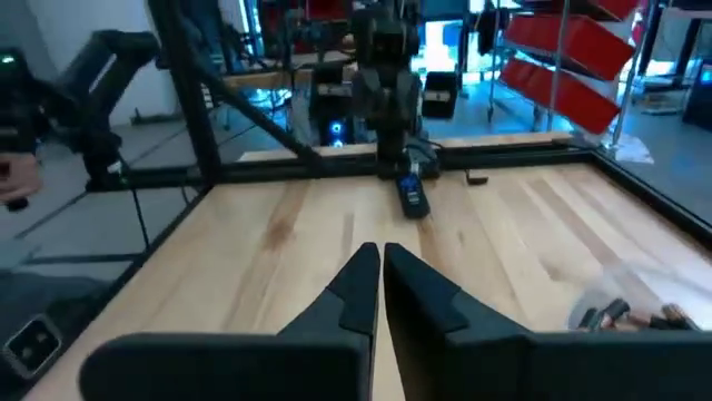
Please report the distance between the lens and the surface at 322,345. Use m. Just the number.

0.04

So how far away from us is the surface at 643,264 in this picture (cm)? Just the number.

42

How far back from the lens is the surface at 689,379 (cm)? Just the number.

4

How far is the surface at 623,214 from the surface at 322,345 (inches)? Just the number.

24

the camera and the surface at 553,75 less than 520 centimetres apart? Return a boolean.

true

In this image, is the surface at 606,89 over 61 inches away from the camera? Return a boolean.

true

